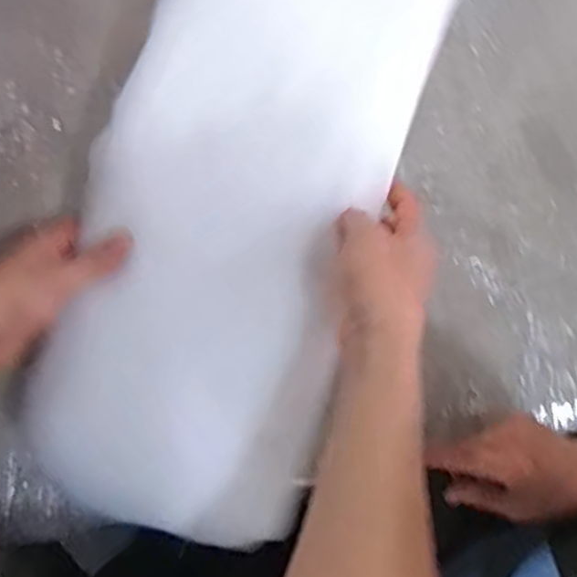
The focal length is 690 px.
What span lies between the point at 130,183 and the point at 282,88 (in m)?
0.139

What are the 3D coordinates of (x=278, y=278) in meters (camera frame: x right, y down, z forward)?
(-0.008, -0.010, 0.534)

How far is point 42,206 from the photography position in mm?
647

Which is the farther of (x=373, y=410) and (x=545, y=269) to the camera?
(x=545, y=269)

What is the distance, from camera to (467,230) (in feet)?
2.174

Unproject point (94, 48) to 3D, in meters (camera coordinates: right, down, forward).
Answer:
(-0.203, -0.252, 0.695)

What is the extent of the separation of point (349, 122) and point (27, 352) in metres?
0.297

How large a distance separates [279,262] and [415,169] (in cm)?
21.8

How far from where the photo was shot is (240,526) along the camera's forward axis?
21.31 inches

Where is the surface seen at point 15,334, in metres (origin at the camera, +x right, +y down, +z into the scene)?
(-0.195, 0.030, 0.509)

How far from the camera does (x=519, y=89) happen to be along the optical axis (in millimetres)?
685

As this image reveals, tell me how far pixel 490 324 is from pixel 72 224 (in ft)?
1.241

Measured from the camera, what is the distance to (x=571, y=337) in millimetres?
647

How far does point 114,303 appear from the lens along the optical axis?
0.534 metres

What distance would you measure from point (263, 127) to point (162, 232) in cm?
11.3

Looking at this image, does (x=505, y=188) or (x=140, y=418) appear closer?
(x=140, y=418)

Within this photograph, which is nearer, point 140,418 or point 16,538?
point 140,418

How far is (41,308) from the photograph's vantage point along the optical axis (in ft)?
1.678

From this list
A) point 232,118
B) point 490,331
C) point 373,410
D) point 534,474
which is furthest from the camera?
point 490,331

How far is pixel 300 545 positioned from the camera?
0.422 meters

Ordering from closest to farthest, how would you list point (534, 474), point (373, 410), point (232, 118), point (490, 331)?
1. point (373, 410)
2. point (232, 118)
3. point (534, 474)
4. point (490, 331)

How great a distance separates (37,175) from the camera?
0.664 metres

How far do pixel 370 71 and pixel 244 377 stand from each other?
25.0cm
